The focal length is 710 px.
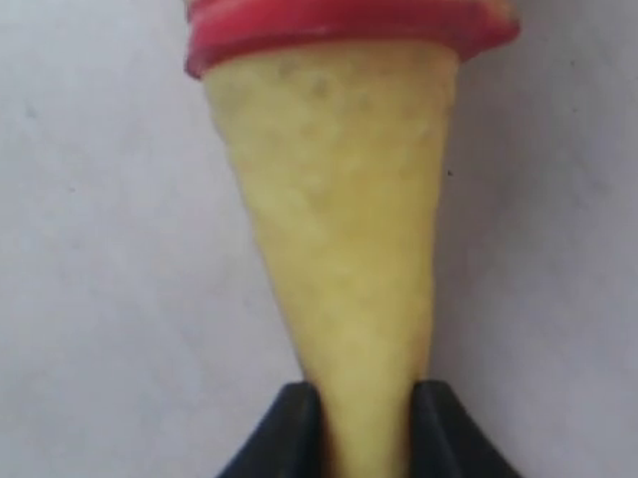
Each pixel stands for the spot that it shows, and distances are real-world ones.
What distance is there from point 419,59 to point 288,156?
2.2cm

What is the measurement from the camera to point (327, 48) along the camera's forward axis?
0.091 metres

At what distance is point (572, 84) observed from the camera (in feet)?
0.506

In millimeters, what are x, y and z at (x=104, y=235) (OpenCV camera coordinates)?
(-45, -1, 154)

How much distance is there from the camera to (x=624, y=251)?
151 millimetres

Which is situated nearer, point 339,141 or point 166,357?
point 339,141

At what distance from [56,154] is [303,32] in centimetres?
8.6

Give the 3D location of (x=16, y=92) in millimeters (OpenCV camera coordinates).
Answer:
(-64, -31, 156)

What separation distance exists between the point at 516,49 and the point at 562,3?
0.015m

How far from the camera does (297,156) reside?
97 mm

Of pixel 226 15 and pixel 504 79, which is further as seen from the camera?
pixel 504 79

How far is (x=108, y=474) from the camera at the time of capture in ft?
0.494

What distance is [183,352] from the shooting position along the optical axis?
152 millimetres

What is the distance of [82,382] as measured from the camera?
15.2 centimetres

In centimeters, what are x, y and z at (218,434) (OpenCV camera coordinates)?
(-2.1, 4.1, 15.1)

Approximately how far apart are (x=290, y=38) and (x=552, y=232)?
0.086m

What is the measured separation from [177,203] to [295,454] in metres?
0.076

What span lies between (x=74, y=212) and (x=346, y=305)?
7.7cm

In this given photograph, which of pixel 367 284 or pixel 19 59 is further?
pixel 19 59

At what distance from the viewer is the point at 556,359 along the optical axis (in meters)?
0.150

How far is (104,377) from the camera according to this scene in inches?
5.97
